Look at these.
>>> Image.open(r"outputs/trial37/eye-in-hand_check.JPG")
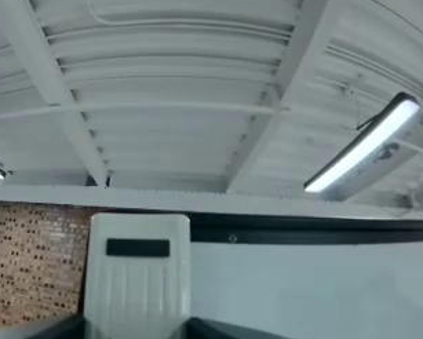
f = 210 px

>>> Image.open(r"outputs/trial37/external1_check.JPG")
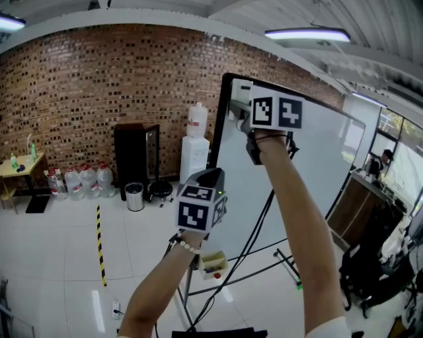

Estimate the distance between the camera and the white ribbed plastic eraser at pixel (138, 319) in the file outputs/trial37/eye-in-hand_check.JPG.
The camera depth at the white ribbed plastic eraser at pixel (138, 319) in the file outputs/trial37/eye-in-hand_check.JPG is 7cm.

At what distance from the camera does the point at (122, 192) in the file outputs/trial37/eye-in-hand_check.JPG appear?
The camera sees the point at (122, 192) in the file outputs/trial37/eye-in-hand_check.JPG at a depth of 231cm.

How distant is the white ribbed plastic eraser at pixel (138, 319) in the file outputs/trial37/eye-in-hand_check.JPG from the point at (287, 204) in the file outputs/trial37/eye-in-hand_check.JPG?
distance from the point at (287, 204) in the file outputs/trial37/eye-in-hand_check.JPG to the white ribbed plastic eraser at pixel (138, 319) in the file outputs/trial37/eye-in-hand_check.JPG is roughly 278cm

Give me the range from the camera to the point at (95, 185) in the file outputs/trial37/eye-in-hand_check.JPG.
The depth of the point at (95, 185) in the file outputs/trial37/eye-in-hand_check.JPG is 231cm.

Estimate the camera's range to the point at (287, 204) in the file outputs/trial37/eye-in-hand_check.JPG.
The point at (287, 204) in the file outputs/trial37/eye-in-hand_check.JPG has a depth from the camera of 266cm.

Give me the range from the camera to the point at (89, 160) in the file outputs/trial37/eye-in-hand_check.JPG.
The camera is separated from the point at (89, 160) in the file outputs/trial37/eye-in-hand_check.JPG by 185cm.

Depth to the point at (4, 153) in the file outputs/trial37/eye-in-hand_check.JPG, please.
The point at (4, 153) in the file outputs/trial37/eye-in-hand_check.JPG has a depth from the camera of 170cm.

